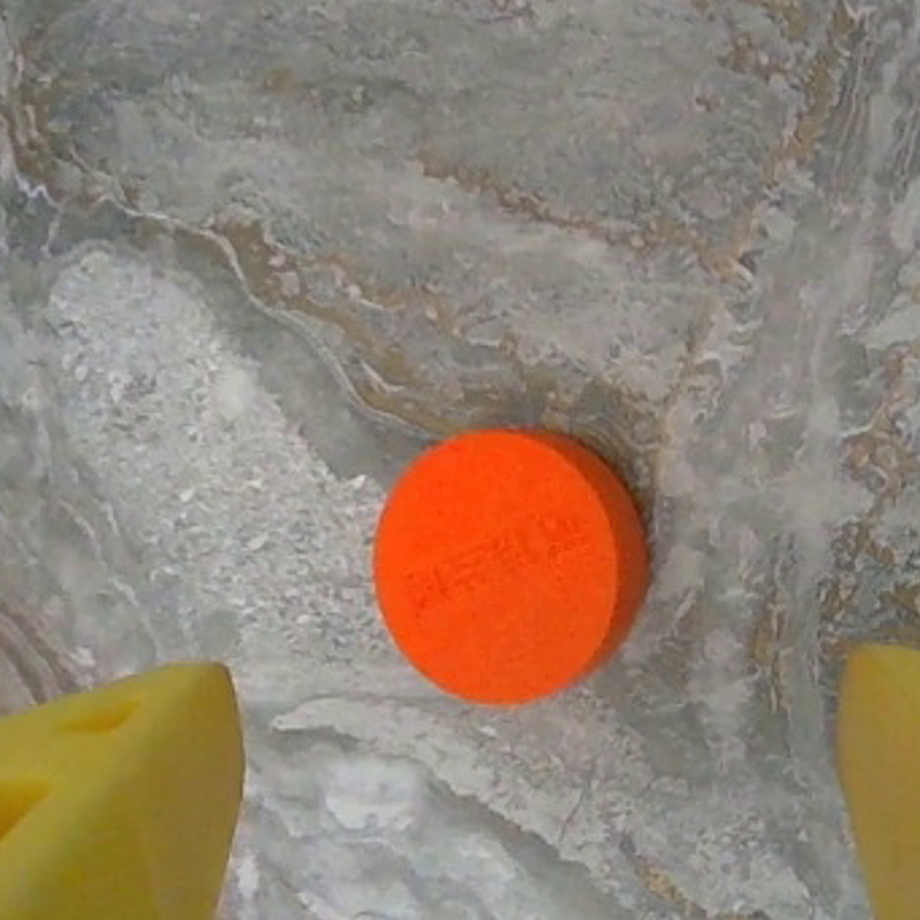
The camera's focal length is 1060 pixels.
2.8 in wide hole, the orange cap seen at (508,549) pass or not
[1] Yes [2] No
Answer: 1
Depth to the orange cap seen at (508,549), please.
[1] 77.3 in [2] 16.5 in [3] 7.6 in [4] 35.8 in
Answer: 3
